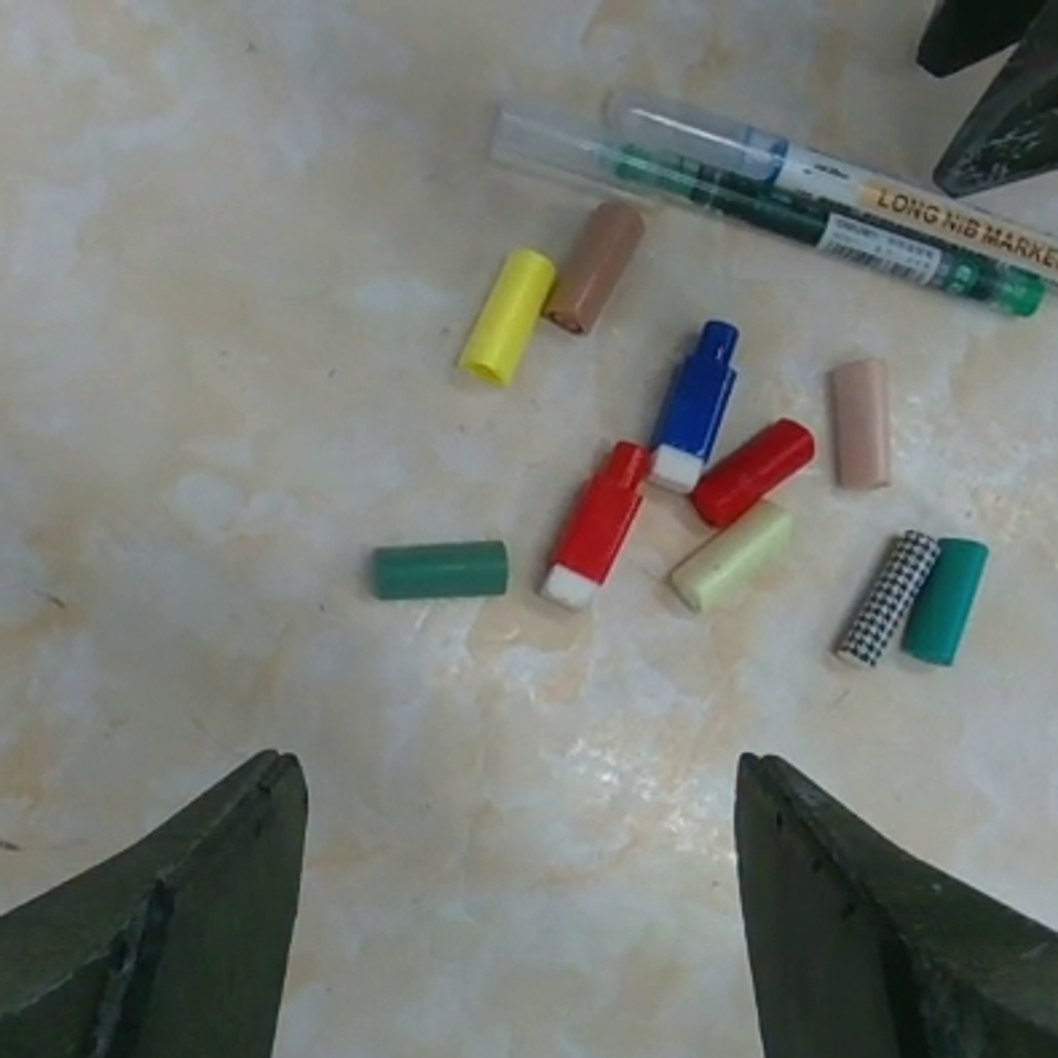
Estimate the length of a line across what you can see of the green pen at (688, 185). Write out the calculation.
Actual size ≈ 14.0 cm
Endpoints: (497, 129), (1042, 290)
Size in pixels = √((1042 − 497)² + (290 − 129)²) = 568 px
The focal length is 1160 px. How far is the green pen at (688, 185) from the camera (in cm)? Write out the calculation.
Depth = focal length × actual size ÷ size in pixels = 1160 × 14.0 ÷ 568 = 28.6 cm
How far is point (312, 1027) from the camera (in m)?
0.268
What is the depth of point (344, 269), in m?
0.273
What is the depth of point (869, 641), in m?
0.278
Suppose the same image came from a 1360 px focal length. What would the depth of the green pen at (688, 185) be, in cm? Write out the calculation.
Depth = focal length × actual size ÷ size in pixels = 1360 × 14.0 ÷ 568 = 33.5 cm
